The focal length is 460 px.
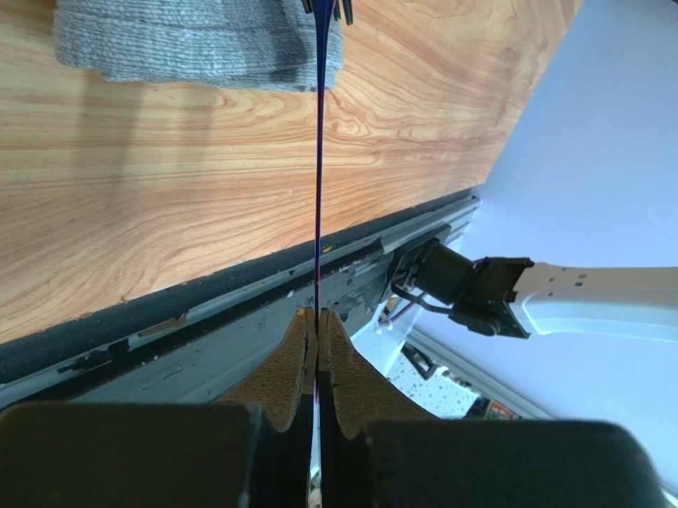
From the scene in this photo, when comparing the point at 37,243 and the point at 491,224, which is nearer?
the point at 37,243

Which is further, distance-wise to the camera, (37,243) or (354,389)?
(37,243)

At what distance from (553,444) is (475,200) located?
792mm

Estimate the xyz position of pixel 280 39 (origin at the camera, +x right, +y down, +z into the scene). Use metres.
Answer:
(-0.016, -0.058, 0.124)

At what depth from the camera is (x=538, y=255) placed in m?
0.787

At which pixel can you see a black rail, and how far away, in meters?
[180, 307], 0.226 meters

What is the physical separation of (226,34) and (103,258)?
0.285 ft

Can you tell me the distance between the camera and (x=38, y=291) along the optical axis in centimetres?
13.5

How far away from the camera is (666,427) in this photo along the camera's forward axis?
74.6 cm

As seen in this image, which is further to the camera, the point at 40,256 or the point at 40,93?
the point at 40,256

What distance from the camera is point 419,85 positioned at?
30.7cm

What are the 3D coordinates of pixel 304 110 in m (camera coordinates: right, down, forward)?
(-0.016, -0.065, 0.208)

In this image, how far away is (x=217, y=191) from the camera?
18.5 cm

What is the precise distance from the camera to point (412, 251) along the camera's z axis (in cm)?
52.0

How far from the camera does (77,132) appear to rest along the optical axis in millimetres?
120

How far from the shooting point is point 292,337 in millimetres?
113

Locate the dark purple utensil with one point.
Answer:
(318,159)

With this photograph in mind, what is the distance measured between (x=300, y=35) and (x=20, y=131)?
0.077m

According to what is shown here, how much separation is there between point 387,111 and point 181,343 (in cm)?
18.1
